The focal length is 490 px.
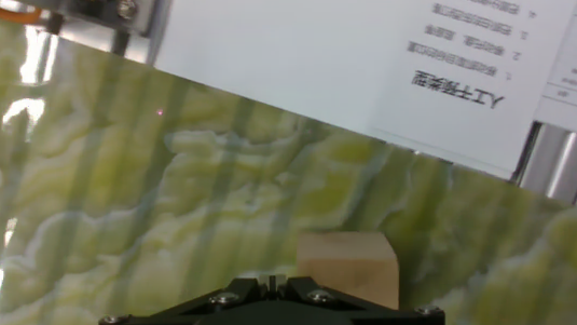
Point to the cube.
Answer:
(349, 268)

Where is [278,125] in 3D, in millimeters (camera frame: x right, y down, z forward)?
(-6, -21, 281)

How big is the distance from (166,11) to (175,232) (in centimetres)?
12.8

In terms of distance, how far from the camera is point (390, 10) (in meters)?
0.271

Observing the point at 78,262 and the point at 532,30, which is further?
the point at 78,262

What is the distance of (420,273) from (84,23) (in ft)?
0.794

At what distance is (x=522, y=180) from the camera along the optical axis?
0.919ft

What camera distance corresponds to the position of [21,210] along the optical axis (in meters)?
0.291

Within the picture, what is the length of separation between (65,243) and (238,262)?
4.11 inches

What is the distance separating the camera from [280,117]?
28.0 centimetres

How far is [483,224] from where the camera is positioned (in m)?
0.283

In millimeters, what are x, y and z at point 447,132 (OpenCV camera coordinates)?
(90, -17, 278)

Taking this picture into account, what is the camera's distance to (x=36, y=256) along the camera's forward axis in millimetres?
293

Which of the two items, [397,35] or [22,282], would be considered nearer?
[397,35]

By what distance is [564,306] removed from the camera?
28.7 cm

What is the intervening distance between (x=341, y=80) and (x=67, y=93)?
0.522 feet

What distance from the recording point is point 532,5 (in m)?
0.268
